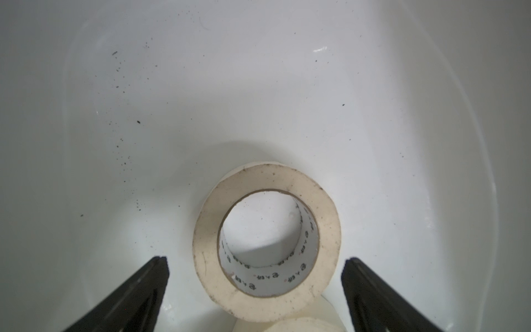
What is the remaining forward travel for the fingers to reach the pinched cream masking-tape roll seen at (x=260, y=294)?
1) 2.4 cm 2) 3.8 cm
1
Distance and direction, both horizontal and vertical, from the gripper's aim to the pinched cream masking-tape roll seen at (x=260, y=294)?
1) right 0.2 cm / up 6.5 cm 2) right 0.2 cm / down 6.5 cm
2
